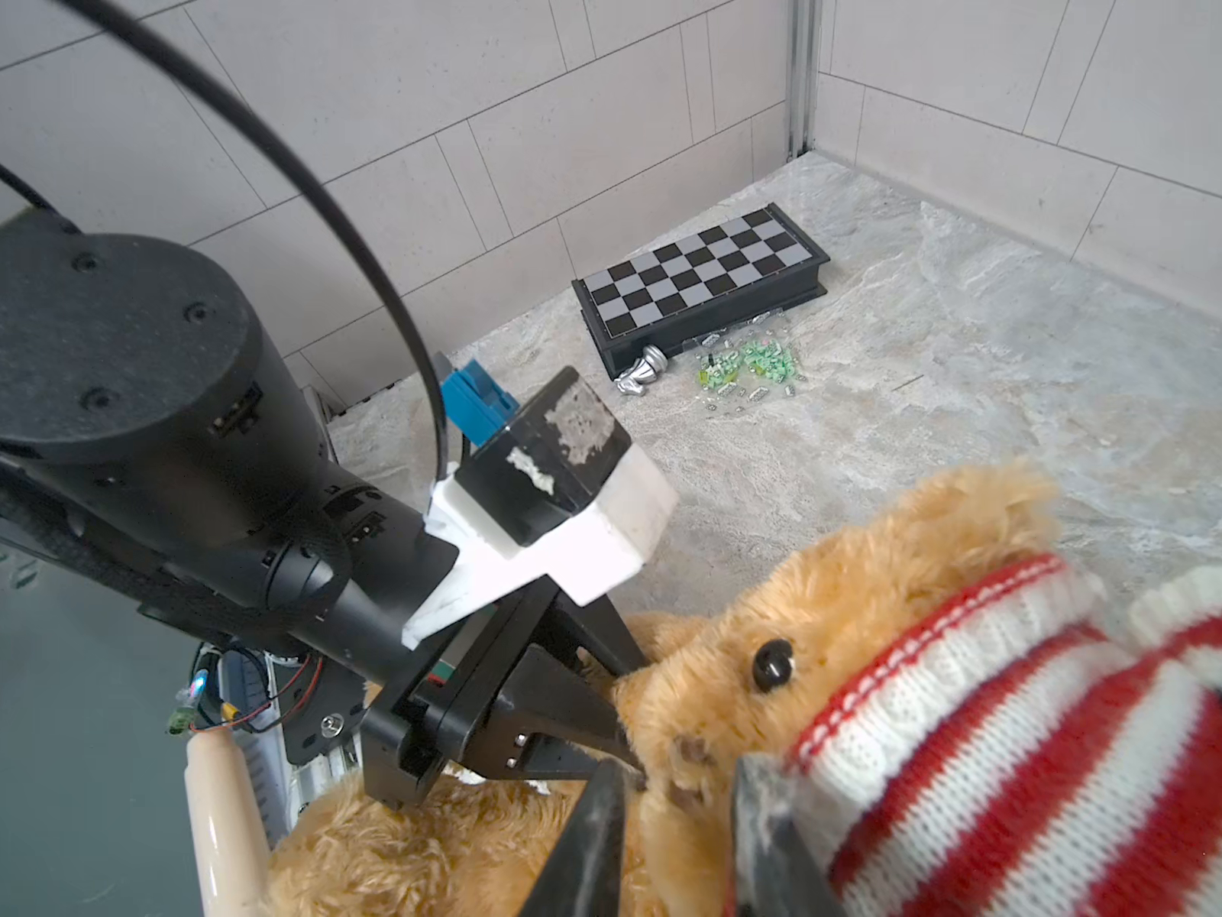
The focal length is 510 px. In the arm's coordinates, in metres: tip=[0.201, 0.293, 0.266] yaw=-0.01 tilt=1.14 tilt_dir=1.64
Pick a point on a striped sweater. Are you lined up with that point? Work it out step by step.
Striped sweater: pixel (1033, 769)
Spot straight below the gripper: (681, 812)
Error right in the image: about 0.062 m
Error up in the image: about 0.000 m
Image right, in the arm's axes = (cos(yaw), sin(yaw)) = (cos(-0.01), sin(-0.01)) = (1.000, -0.010)
Image up, in the arm's axes = (-sin(yaw), cos(yaw)) = (0.010, 1.000)
Move = error right * image right + error up * image up = 0.062 * (1.000, -0.010) + 0.000 * (0.010, 1.000) = (0.062, -0.001) m
New position = tip + move = (0.201, 0.293) + (0.062, -0.001) = (0.263, 0.292) m
Distance to move = sqrt(0.062^2 + (-0.001)^2) = 0.062 m
Lined up (within 0.02 m)? 0.062 >= 0.02, so no
